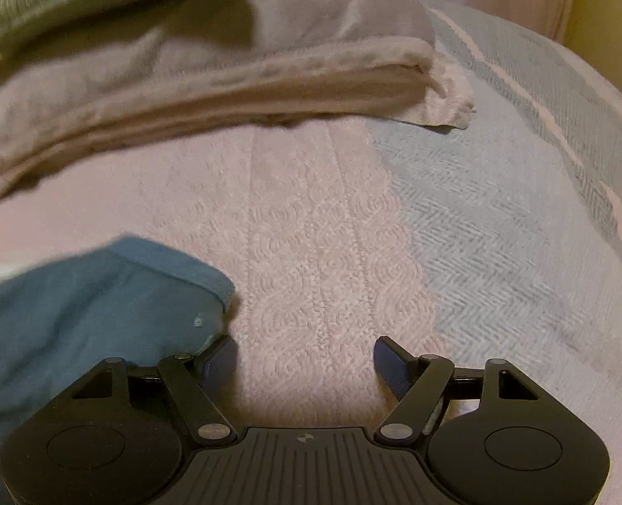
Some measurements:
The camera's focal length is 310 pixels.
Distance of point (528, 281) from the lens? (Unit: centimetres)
16.6 cm
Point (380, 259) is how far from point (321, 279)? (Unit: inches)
1.5 in
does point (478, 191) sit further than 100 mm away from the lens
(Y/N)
Y
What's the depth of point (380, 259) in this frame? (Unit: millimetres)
180 mm
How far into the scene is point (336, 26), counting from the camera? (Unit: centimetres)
20.4 cm
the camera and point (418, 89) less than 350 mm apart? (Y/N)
Y
